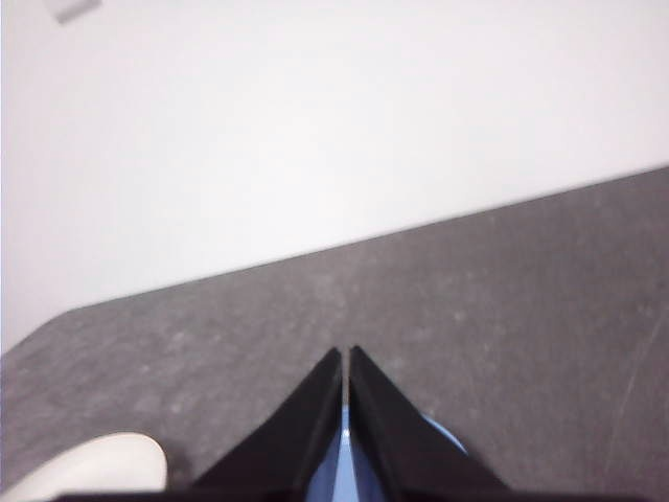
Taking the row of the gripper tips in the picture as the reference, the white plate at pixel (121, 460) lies below it.
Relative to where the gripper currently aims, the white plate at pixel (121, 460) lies 21.4 cm left and 28.4 cm down.
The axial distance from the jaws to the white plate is 24.9 cm.
